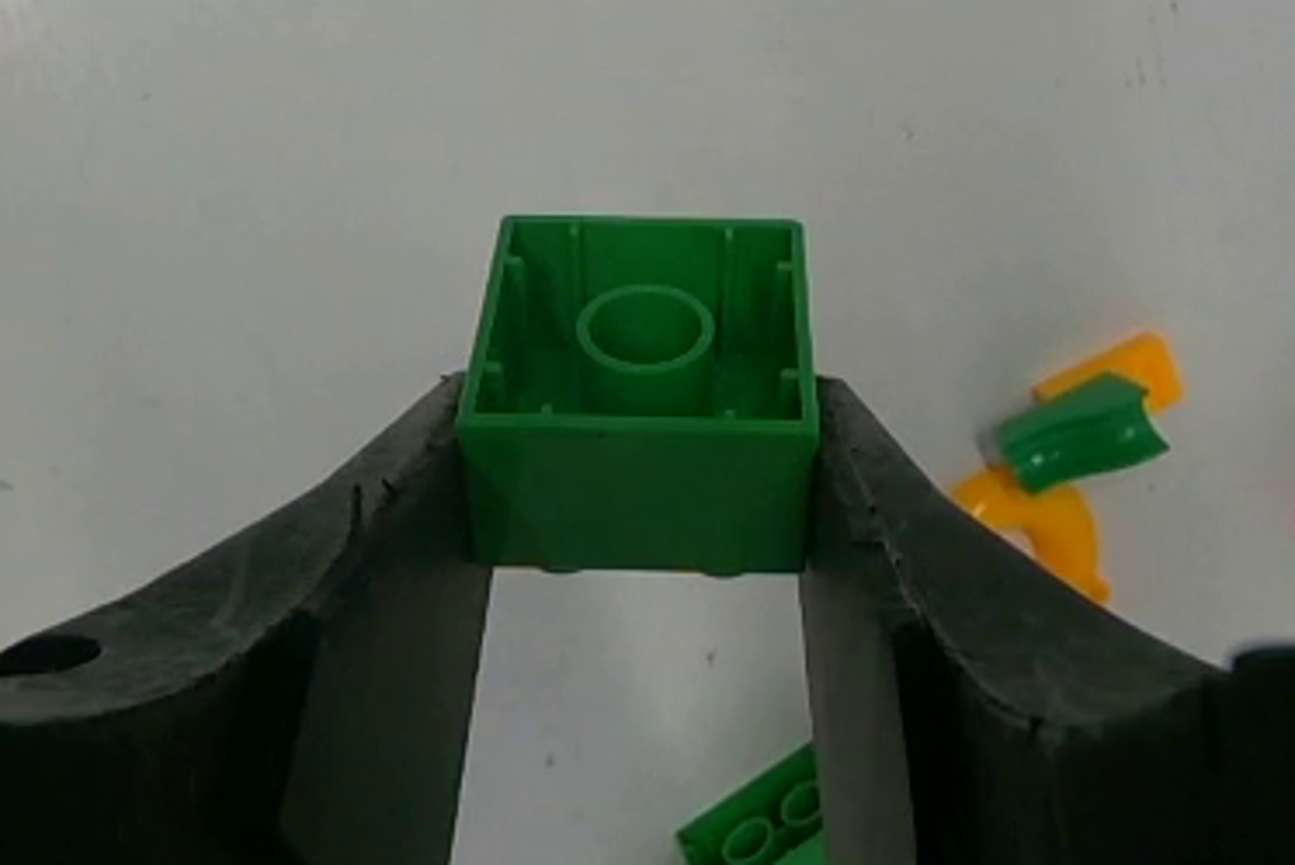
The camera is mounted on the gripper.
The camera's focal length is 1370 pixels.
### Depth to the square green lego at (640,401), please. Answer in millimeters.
around 128 millimeters

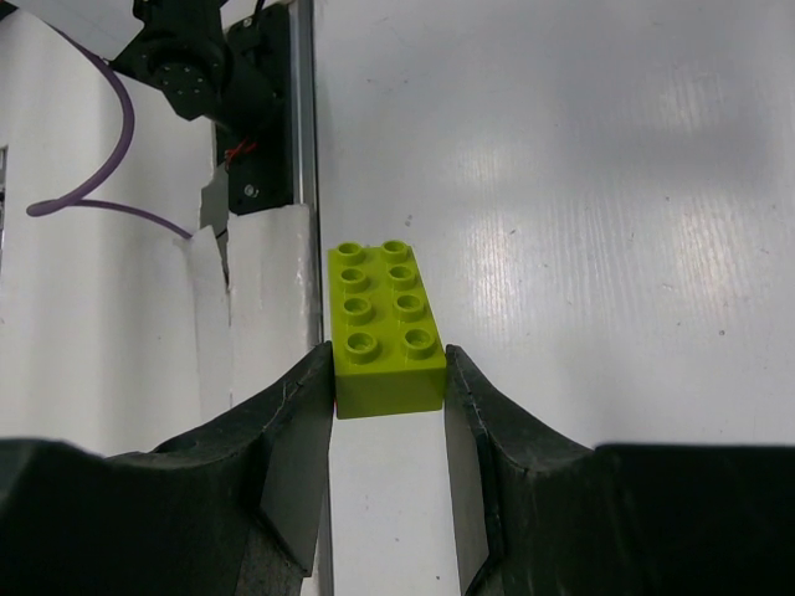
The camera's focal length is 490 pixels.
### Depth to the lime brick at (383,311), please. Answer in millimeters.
around 148 millimeters

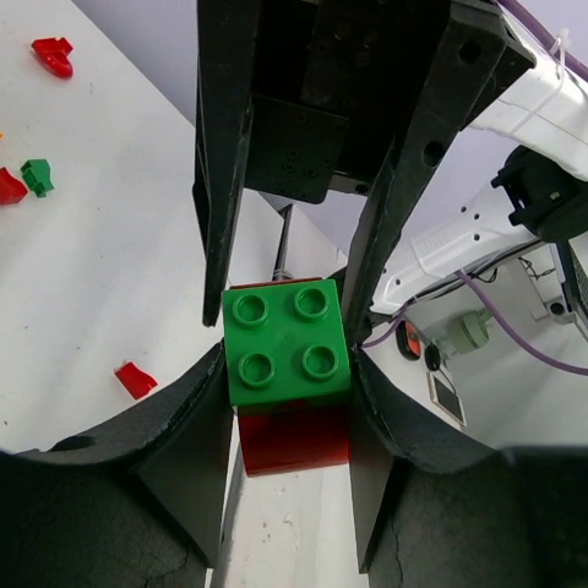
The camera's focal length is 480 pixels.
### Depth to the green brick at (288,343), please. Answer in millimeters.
around 122 millimeters

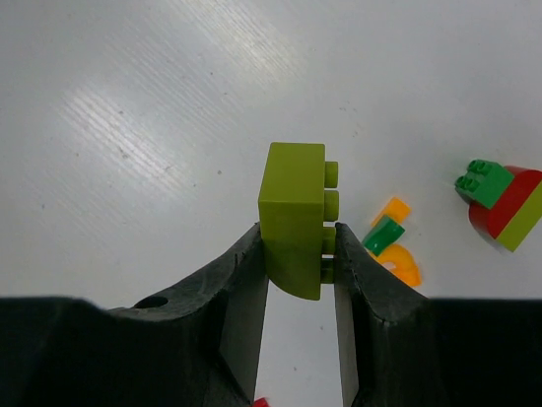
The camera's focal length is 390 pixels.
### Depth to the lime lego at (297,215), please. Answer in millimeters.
around 117 millimeters

